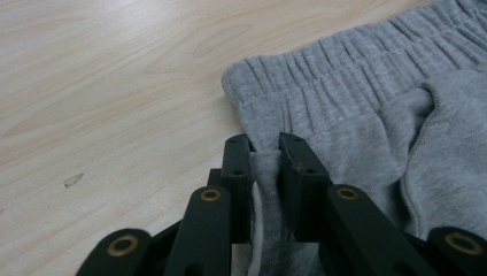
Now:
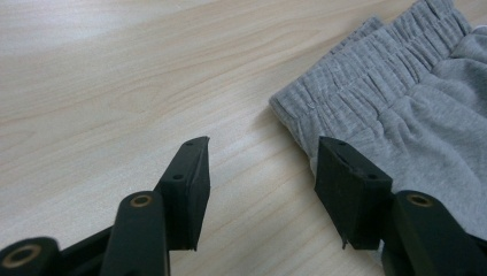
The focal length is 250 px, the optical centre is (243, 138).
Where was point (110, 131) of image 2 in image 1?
[311, 30]
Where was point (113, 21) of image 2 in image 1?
out of view
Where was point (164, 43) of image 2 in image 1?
out of view
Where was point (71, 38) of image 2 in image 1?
out of view
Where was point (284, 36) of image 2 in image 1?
out of view
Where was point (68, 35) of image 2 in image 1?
out of view
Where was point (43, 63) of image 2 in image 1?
out of view
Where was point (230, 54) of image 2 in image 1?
out of view
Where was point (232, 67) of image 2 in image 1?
out of view
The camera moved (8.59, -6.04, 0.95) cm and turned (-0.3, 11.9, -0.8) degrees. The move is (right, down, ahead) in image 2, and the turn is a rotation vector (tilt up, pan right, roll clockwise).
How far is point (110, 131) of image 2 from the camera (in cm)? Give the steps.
Match in image 1: (311, 30)
Lens distortion: small
With the camera's turn undone = (311, 30) rotated by (0.3, -11.9, 0.8) degrees = (259, 33)
Disparity in x = 259 − 110 = 149 px
Pixels from centre = 259 − 243 = 16 px
Depth = (focal length × move right − pixels from centre × move ahead) ÷ disparity = (250 × 8.59 − 16 × 0.95) ÷ 149 = (2147.5 − 15.2) ÷ 149 = 2132.3 ÷ 149 = 14.3 cm
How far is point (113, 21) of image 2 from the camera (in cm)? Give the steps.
Match in image 1: out of view, so can't triangulate
Depth ≈ 16.5 cm
